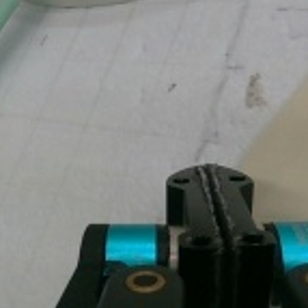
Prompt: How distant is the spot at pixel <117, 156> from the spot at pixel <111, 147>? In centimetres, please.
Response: 0.4cm

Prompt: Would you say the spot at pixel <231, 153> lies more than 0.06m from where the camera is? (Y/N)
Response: Y

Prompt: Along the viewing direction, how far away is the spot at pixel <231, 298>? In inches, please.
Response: 2.9in

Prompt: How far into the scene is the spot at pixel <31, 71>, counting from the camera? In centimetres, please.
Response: 16.5cm

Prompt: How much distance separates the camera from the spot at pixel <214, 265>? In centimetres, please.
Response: 7.3cm

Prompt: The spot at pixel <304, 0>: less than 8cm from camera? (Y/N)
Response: N

